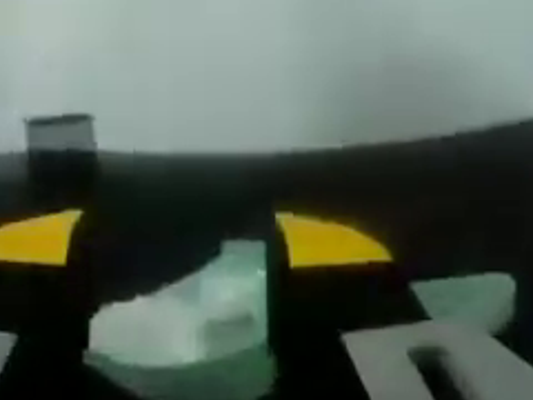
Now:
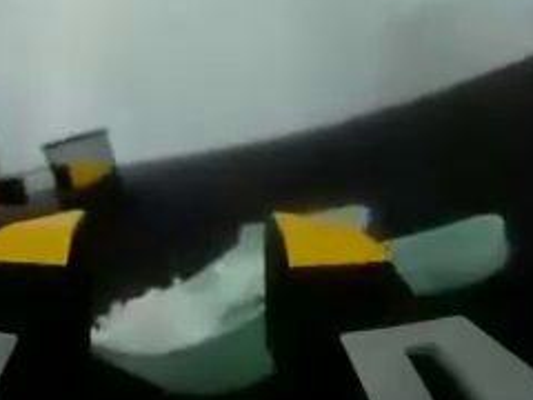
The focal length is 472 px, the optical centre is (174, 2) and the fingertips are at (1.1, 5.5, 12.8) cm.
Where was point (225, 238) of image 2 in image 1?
[207, 251]
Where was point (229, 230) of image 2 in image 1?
[212, 242]
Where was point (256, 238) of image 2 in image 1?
[241, 252]
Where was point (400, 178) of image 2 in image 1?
[393, 217]
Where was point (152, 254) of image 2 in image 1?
[127, 254]
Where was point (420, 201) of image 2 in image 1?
[422, 240]
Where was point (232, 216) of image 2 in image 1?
[215, 228]
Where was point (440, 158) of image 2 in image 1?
[434, 204]
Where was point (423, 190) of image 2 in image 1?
[416, 232]
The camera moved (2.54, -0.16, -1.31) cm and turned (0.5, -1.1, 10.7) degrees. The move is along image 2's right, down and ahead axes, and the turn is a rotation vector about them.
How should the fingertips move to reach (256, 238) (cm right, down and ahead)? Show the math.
Same point in image 1: (241, 252)
Lens distortion: too large to triangulate
Depth by eye ≈ 26.7 cm
Right of the camera ≈ 5.1 cm
Down from the camera ≈ 14.9 cm
Offset = (right, down, depth) - fingertips = (5.1, 14.9, 26.7) - (1.1, 5.5, 12.8) = (4.0, 9.4, 13.9) cm
Is that point where the fingertips would close? no
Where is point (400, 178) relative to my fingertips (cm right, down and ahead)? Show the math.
Same point in image 1: (393, 217)
Lens distortion: too large to triangulate
Depth by eye ≈ 29.7 cm
Right of the camera ≈ 16.4 cm
Down from the camera ≈ 12.8 cm
Offset = (right, down, depth) - fingertips = (16.4, 12.8, 29.7) - (1.1, 5.5, 12.8) = (15.3, 7.3, 16.9) cm
Is that point where the fingertips would close? no
